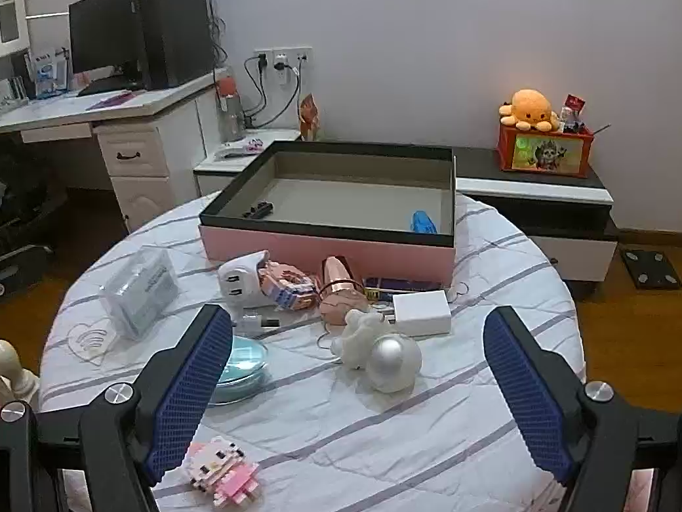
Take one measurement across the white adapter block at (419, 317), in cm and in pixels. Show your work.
Real size ≈ 4.1 cm
Edges: (417, 292), (421, 337)
Size in the image = √((421 - 417)² + (337 - 292)²) = 45 px
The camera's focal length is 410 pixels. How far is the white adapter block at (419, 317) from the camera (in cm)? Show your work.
Depth = focal length · real size / size in the image = 410 · 4.1 / 45 = 37.4 cm
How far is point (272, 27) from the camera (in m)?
1.464
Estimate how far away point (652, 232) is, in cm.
151.0
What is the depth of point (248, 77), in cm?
158.0
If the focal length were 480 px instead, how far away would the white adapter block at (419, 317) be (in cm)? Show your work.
Depth = focal length · real size / size in the image = 480 · 4.1 / 45 = 43.7 cm
